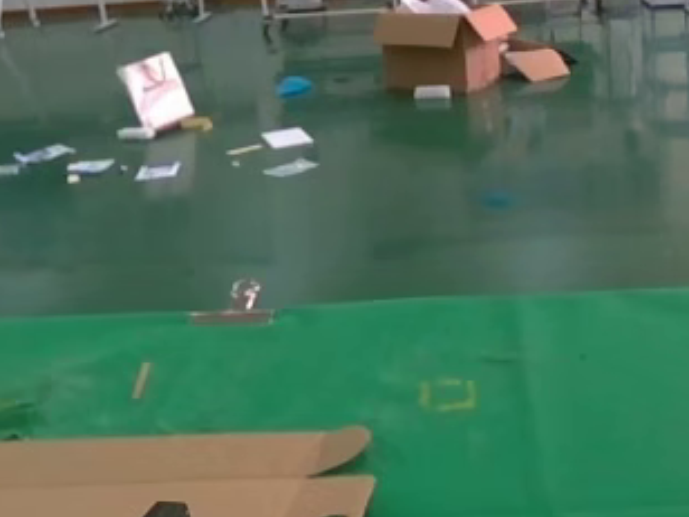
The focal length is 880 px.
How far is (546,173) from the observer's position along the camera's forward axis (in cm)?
342.7

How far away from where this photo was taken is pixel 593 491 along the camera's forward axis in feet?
1.722

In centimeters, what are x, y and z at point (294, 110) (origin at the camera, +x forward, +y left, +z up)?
(448.0, 25.3, 75.6)

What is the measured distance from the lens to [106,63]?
5.649 meters

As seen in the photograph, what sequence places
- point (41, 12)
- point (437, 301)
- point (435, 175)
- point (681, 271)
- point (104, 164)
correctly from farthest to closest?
point (41, 12) → point (104, 164) → point (435, 175) → point (681, 271) → point (437, 301)

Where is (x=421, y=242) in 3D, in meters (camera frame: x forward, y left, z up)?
(2.937, -0.260, 0.055)

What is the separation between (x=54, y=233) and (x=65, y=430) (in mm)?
2740

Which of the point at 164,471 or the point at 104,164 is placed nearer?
the point at 164,471

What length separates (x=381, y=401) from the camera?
64.2cm

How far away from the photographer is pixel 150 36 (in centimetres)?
624.7

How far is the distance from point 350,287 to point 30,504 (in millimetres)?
2141

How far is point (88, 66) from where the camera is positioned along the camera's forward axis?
5616 millimetres

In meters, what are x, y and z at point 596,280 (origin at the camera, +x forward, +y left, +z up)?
(2.576, -0.750, -0.068)

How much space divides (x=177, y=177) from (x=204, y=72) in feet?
5.481

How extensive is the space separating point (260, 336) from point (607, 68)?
4.455 meters

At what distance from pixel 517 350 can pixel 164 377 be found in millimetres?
273

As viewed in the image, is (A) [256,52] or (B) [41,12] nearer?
(A) [256,52]

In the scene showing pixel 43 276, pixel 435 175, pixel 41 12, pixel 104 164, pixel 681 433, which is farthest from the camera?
pixel 41 12

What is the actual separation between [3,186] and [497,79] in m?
2.457

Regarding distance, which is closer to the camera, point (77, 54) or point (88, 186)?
point (88, 186)

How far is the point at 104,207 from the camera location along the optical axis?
3484 millimetres

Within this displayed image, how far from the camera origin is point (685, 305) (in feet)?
2.337

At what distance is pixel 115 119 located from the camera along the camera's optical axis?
14.730 ft
